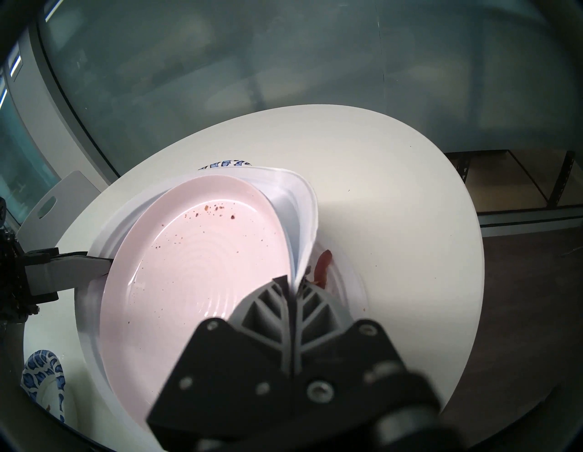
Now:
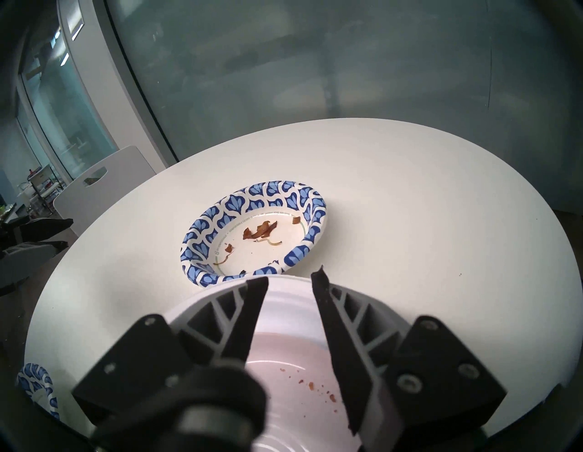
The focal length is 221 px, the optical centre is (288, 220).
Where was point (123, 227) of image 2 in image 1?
[88, 237]
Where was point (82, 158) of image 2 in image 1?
[24, 201]
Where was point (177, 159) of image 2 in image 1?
[118, 174]
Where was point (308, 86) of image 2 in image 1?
[233, 87]
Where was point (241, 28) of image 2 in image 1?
[165, 44]
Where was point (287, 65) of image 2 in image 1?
[211, 70]
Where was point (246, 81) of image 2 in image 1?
[176, 91]
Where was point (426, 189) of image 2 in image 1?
[332, 148]
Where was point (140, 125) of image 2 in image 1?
[79, 151]
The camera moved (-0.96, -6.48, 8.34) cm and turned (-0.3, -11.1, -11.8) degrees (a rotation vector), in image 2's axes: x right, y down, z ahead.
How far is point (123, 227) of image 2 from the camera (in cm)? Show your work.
Match in image 1: (88, 237)
Lens distortion: too large to triangulate
Estimated depth ≈ 44.2 cm
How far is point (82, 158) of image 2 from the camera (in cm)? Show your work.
Match in image 1: (24, 201)
Lens distortion: too large to triangulate
Estimated depth ≈ 227.3 cm
